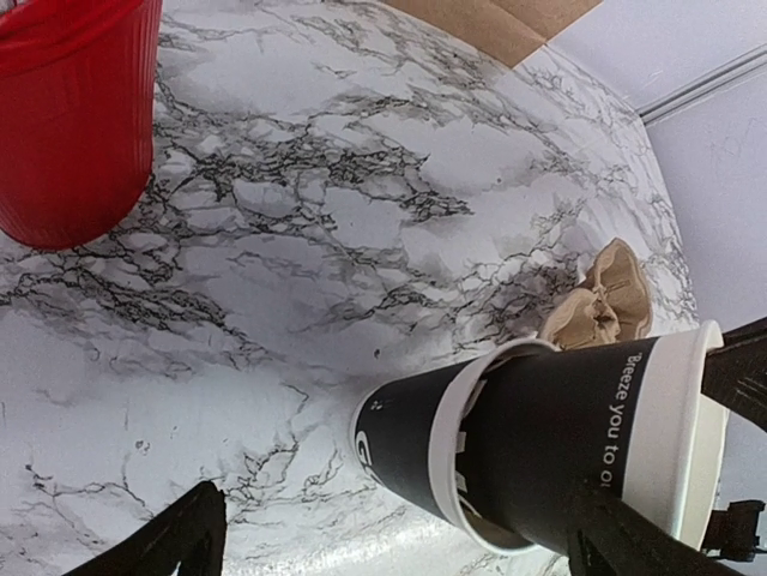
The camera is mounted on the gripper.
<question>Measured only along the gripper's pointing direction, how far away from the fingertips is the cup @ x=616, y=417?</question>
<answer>0.5 centimeters</answer>
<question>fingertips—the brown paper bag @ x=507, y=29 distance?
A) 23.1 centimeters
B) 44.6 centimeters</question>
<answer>B) 44.6 centimeters</answer>
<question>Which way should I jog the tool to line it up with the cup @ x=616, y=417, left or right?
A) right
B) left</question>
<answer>A) right</answer>
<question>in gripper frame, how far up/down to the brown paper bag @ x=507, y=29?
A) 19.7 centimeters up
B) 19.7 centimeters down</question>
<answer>A) 19.7 centimeters up</answer>
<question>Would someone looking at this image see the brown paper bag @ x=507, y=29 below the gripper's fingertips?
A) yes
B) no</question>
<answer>B) no</answer>
